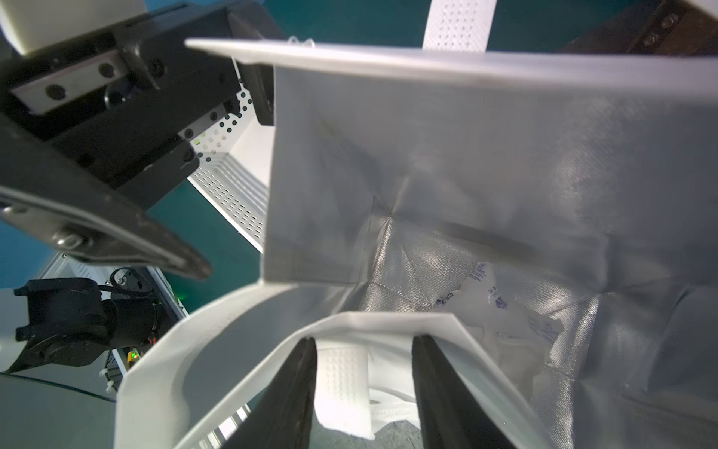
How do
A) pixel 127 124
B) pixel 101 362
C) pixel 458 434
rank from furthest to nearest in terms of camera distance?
pixel 101 362, pixel 127 124, pixel 458 434

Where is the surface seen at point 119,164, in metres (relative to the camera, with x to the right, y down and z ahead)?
(-0.099, -0.019, 0.104)

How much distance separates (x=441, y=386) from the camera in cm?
7.1

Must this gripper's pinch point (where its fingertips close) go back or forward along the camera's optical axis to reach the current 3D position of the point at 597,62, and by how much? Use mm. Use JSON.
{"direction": "back", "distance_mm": 39}

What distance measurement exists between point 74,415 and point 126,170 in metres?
0.55

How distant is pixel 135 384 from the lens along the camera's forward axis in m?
0.11

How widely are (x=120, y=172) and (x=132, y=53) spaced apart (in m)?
0.04

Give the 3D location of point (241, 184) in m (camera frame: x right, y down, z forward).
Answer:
(-0.196, -0.045, 0.422)

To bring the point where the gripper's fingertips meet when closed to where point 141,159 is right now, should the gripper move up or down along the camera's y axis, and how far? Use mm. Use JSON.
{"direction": "up", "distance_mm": 73}

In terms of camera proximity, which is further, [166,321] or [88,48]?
[166,321]

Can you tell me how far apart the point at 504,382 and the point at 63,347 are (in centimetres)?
43.3

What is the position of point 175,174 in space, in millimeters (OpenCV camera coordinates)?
(-89, -18, 121)

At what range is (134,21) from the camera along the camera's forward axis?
10.4cm

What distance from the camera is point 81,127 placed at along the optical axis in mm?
91

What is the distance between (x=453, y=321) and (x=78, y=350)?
1.419ft

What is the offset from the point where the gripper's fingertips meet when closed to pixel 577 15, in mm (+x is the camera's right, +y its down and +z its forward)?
(291, -299, 243)

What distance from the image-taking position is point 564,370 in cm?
24.9

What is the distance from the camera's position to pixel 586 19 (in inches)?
13.11

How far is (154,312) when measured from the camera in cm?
37.7

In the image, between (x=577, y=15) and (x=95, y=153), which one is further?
(x=577, y=15)

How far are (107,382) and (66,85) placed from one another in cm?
48.4

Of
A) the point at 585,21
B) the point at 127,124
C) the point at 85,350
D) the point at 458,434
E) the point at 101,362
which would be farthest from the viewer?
the point at 101,362

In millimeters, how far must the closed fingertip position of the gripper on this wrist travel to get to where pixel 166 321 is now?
426

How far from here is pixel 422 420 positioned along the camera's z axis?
7.5cm

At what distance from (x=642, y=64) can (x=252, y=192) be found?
426 millimetres

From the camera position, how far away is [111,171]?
0.333 ft

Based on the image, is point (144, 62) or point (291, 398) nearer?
point (291, 398)
